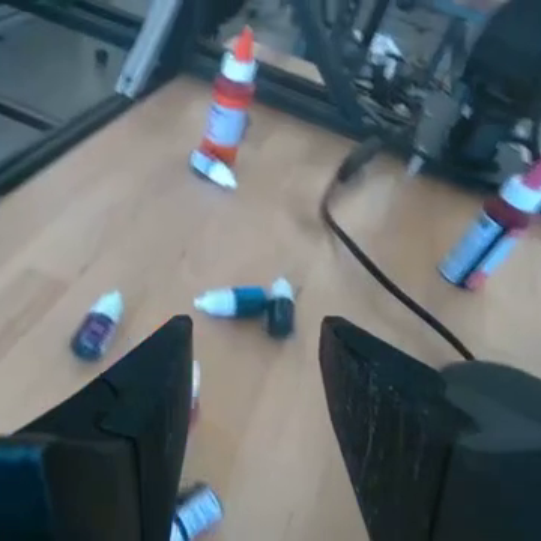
Q: Which direction, right or left, gets the pink cap at pixel x=537, y=178 over to the orange-tipped bottle?
A: left
Q: Determine whether a 70 cm forward translation of the gripper moves the fingertips beyond the point level with the orange-tipped bottle. True or false?
A: true
